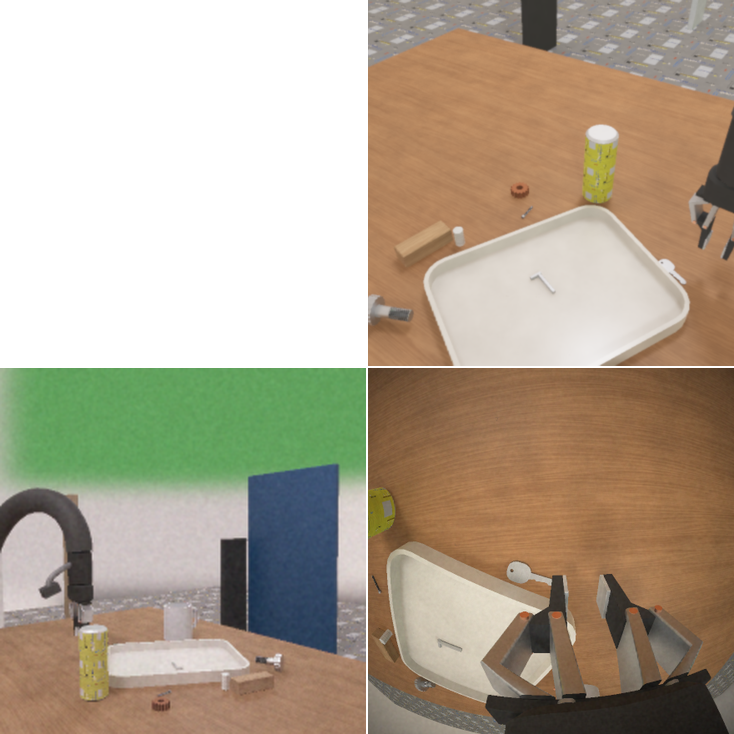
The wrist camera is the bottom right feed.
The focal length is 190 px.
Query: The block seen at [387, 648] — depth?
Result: ~24.6 centimetres
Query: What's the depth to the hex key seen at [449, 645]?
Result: ~23.6 centimetres
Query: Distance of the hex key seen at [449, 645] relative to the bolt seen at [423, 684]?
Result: ~21.7 centimetres
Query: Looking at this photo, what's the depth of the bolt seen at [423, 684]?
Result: ~28.5 centimetres
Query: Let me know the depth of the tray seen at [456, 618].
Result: ~21.8 centimetres
